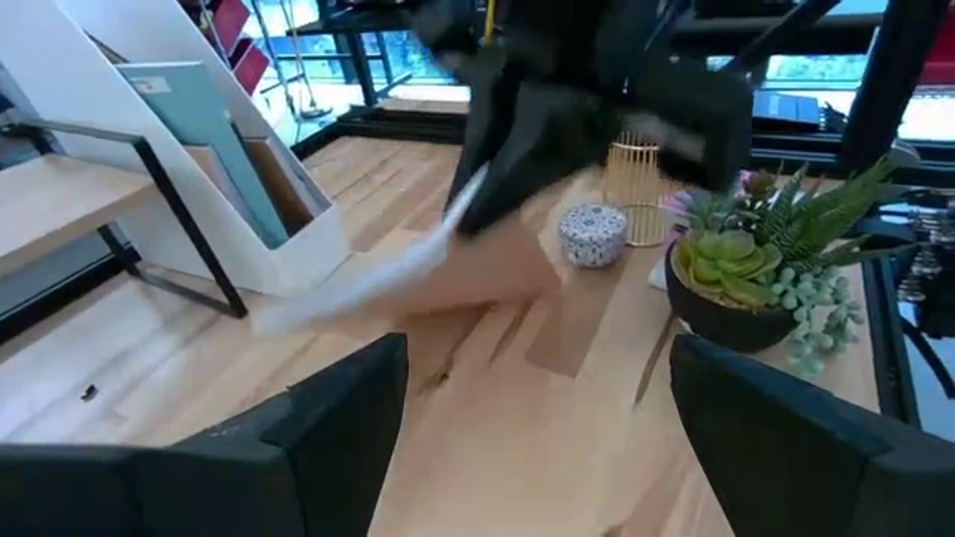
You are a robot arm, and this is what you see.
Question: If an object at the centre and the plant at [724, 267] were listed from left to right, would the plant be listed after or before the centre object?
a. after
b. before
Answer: a

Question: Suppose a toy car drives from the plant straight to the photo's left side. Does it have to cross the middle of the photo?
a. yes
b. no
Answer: a

